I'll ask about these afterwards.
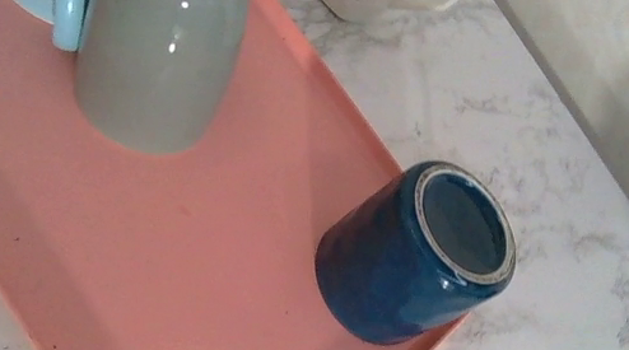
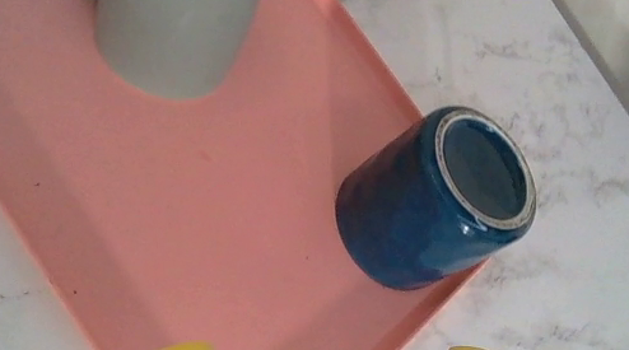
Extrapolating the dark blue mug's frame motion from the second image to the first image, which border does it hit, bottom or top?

bottom

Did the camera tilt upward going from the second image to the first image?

yes

